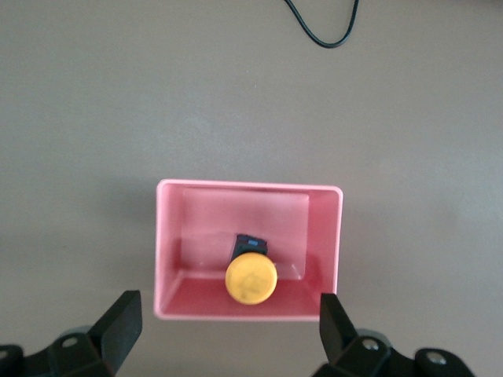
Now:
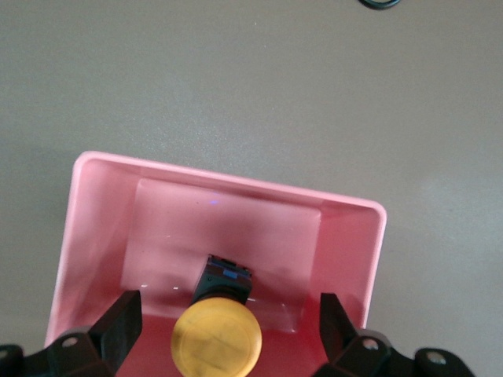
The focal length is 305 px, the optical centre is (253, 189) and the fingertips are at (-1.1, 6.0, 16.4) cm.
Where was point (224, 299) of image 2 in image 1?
[252, 254]
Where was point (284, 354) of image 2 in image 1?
[295, 291]
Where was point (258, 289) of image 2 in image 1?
[272, 252]
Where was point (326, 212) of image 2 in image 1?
[311, 195]
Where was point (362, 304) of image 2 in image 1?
[335, 254]
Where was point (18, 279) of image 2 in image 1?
[115, 264]
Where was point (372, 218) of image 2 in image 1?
[335, 197]
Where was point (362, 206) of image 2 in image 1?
[328, 190]
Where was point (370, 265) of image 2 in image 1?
[337, 228]
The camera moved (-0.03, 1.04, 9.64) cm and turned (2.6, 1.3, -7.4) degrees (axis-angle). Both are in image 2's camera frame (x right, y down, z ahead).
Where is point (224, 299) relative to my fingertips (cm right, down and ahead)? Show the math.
Same point in image 1: (252, 254)
Lens distortion: small
With the camera's turn undone = (252, 254) rotated by (-2.6, -1.3, 7.4) degrees = (236, 267)
Shift in y = 267 - 299 = -32 px
Pixels from centre = 267 - 189 = 78 px
Depth = (focal length × move down - pixels from centre × move ahead) / shift = (305 × 1.04 - 78 × 9.64) / (-32) = (317.2 - 751.92) / (-32) = -434.72 / (-32) = 13.6 cm
Right of the camera = (x - centre x) × depth / focal length = (224 - 253) × 13.6 / 305 = -1.3 cm
Down from the camera = (y - centre y) × depth / focal length = (299 - 189) × 13.6 / 305 = 4.9 cm
Offset = (right, down, depth) - fingertips = (-1.3, 4.9, 13.6) - (-1.1, 6.0, 16.4) = (-0.2, -1.1, -2.8) cm
Between the fingers? maybe
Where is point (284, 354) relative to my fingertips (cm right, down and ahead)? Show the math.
Same point in image 1: (295, 291)
Lens distortion: small
With the camera's turn undone = (295, 291) rotated by (-2.6, -1.3, 7.4) degrees = (274, 311)
Shift in y = 311 - 354 = -43 px
Pixels from centre = 311 - 189 = 122 px
Depth = (focal length × move down - pixels from centre × move ahead) / shift = (305 × 1.04 - 122 × 9.64) / (-43) = (317.2 - 1176.08) / (-43) = -858.88 / (-43) = 20.0 cm
Right of the camera = (x - centre x) × depth / focal length = (284 - 253) × 20.0 / 305 = 2.0 cm
Down from the camera = (y - centre y) × depth / focal length = (354 - 189) × 20.0 / 305 = 10.8 cm
Offset = (right, down, depth) - fingertips = (2.0, 10.8, 20.0) - (-1.1, 6.0, 16.4) = (3.1, 4.8, 3.6) cm
Between the fingers? no
